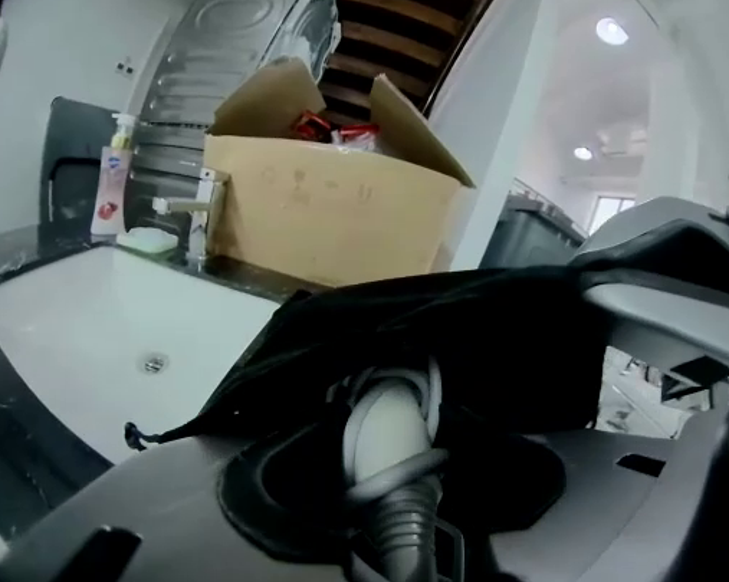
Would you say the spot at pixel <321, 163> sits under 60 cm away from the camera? yes
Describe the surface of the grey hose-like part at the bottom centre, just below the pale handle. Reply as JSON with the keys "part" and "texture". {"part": "grey hose-like part", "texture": "ribbed"}
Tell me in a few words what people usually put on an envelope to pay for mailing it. A postage stamp
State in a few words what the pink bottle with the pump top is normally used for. Dispensing liquid soap or lotion
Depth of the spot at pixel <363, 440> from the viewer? ~8.5 cm
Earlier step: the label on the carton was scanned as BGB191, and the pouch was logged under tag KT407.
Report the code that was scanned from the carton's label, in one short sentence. The code scanned from the carton's label was BGB191.
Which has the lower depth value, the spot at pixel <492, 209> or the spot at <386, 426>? the spot at <386, 426>
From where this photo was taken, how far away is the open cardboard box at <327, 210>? ~38.7 cm
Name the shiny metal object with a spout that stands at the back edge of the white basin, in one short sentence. It is a faucet.
